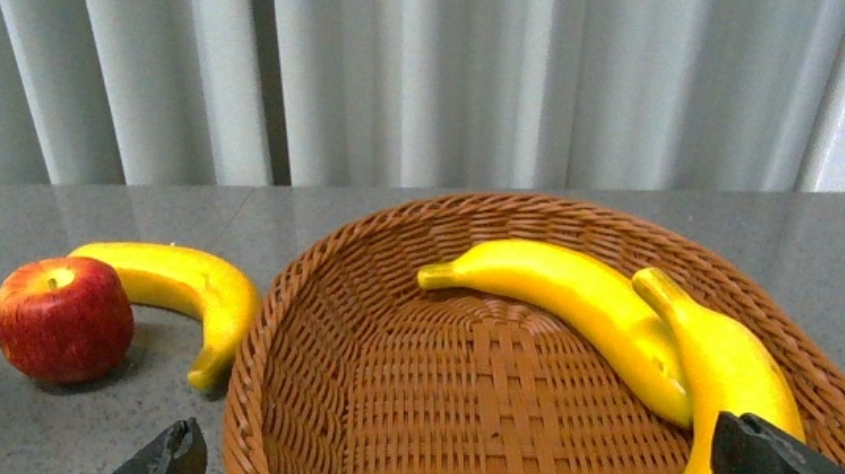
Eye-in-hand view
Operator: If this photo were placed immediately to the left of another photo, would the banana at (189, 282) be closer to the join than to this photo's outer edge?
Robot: No.
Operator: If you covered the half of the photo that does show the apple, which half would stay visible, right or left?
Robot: Right.
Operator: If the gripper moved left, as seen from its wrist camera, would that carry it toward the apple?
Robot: Yes.
